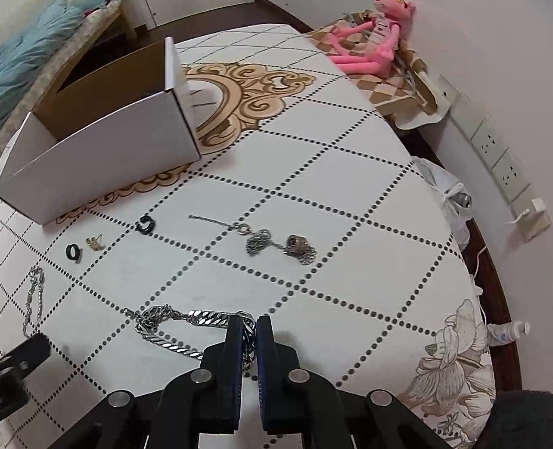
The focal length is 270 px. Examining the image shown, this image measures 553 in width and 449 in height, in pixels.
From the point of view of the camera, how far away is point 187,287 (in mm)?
155

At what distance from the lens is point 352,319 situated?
0.465ft

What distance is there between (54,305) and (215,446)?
16.5cm

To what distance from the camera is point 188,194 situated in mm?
188

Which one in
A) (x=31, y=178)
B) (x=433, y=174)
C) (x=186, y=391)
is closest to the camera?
(x=186, y=391)

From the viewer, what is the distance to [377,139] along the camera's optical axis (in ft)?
0.677

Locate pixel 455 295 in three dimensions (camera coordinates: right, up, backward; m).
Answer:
(0.120, -0.042, -0.143)

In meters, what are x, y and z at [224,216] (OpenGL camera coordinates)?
(-0.035, 0.006, -0.177)

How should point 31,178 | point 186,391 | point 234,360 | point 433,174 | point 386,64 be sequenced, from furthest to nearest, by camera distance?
point 386,64 > point 433,174 > point 31,178 > point 234,360 > point 186,391

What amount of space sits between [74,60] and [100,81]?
1012 millimetres

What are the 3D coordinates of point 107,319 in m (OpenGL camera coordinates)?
(-0.114, -0.062, -0.145)

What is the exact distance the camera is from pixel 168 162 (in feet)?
0.636

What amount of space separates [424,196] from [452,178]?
1.527ft

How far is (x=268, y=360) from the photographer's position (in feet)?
0.269

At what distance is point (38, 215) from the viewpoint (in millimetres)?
174

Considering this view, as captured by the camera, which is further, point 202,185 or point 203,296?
point 202,185

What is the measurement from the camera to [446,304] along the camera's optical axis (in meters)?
0.141

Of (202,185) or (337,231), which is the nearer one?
(337,231)

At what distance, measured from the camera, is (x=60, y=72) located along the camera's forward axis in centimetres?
59.1

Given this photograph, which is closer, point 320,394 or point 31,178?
point 320,394

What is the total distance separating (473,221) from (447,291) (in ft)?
1.948

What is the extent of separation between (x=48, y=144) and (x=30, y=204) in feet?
0.330

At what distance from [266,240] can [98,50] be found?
2648 mm
